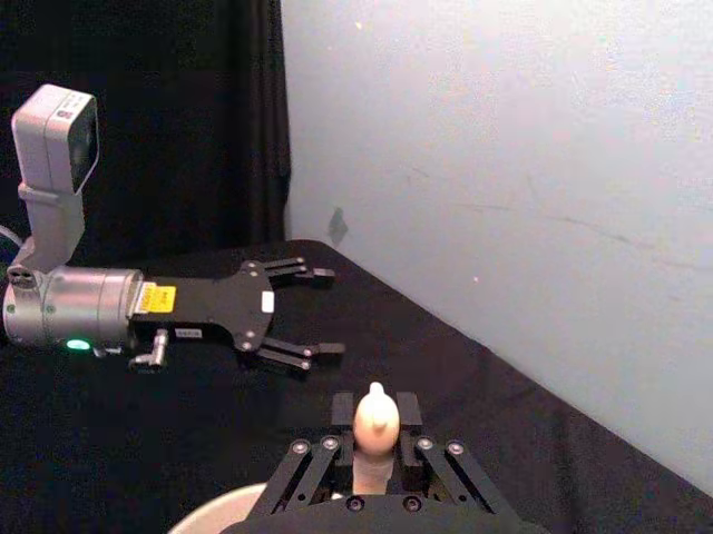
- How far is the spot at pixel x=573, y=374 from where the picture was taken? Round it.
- 43 centimetres, roughly.
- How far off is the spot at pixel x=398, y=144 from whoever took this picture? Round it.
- Depth: 61 centimetres.
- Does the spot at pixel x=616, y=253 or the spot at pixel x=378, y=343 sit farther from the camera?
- The more distant is the spot at pixel x=378, y=343.
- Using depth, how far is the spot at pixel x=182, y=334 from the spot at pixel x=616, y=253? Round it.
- Around 36 centimetres, point to point.
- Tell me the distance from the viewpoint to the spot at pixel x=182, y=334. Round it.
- It's 31 centimetres away.
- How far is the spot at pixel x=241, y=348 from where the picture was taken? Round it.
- The depth is 29 centimetres.
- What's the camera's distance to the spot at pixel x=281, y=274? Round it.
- Depth: 36 centimetres.
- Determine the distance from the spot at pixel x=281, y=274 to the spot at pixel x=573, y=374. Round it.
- Around 31 centimetres, point to point.
